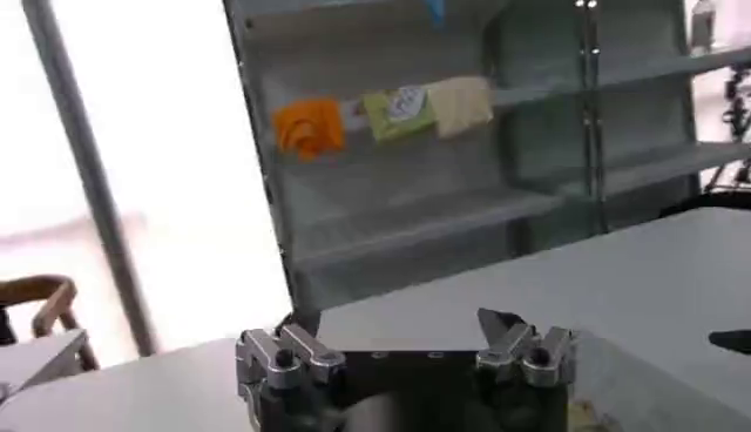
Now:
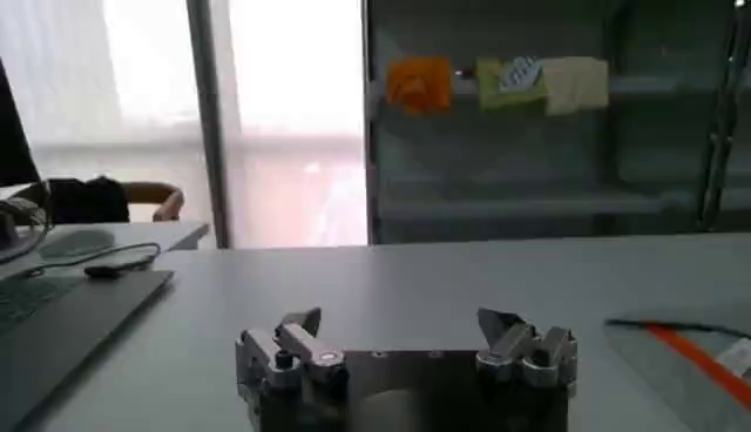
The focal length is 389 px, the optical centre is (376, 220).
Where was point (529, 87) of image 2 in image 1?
[418, 113]
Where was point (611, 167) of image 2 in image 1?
[513, 169]
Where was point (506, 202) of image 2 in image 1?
[420, 227]
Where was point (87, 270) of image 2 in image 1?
out of view
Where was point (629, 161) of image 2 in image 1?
[527, 161]
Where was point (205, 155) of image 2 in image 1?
[99, 235]
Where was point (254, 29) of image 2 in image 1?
[129, 91]
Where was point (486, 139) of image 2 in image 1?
[392, 164]
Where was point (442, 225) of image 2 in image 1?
[368, 257]
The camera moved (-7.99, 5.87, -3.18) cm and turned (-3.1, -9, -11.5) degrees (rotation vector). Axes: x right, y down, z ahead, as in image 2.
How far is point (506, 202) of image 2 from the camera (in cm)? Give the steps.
Same point in image 1: (420, 227)
Lens distortion: small
With the camera's turn undone = (420, 227) rotated by (3.1, 9, 11.5) degrees = (483, 221)
Disparity in x = 483 − 506 = -23 px
Pixels from centre = 483 − 376 = 107 px
Depth = (focal length × move right − pixels from centre × move ahead) ÷ disparity = (389 × (-7.99) − 107 × (-3.18)) ÷ (-23) = (-3108.11 − (-340.26)) ÷ (-23) = -2767.85 ÷ (-23) = 120.3 cm
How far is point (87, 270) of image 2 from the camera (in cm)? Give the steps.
Same point in image 1: out of view, so can't triangulate
Depth by eye ≈ 48.7 cm
